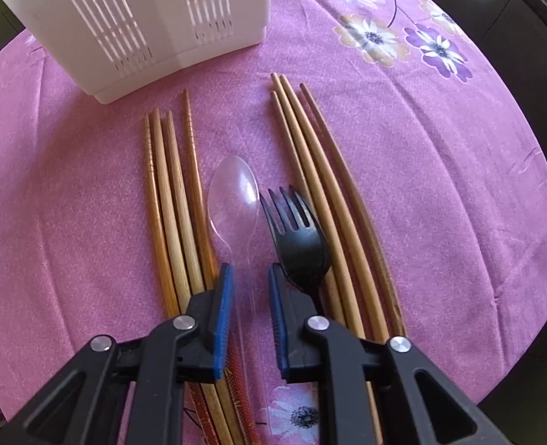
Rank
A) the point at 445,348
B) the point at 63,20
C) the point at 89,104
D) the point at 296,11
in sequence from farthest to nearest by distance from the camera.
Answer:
the point at 296,11
the point at 89,104
the point at 445,348
the point at 63,20

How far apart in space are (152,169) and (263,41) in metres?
0.12

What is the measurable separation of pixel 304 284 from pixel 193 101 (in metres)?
0.13

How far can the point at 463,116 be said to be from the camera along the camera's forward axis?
0.523 ft

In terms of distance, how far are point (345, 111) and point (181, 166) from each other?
106mm

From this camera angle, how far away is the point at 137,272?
13.2 cm

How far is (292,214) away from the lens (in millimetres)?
137

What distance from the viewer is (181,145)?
0.478ft

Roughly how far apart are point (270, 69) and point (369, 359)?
170 mm

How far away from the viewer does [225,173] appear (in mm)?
143

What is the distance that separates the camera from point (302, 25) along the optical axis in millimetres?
168

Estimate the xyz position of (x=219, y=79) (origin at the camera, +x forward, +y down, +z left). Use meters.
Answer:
(0.155, -0.093, 0.034)

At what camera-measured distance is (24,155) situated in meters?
0.14

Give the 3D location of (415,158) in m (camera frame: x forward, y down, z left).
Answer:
(0.150, -0.039, -0.091)

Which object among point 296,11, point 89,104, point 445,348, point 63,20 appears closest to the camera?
point 63,20

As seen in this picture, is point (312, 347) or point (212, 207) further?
point (212, 207)

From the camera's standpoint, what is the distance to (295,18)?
169 millimetres

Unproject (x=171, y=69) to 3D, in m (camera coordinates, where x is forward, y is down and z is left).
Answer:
(0.149, -0.102, 0.066)

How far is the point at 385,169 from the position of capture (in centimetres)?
14.8

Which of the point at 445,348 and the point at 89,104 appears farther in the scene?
the point at 89,104

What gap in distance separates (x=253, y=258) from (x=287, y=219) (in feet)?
0.09

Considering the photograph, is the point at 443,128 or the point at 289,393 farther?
the point at 443,128

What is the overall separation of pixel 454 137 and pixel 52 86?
1.094 feet
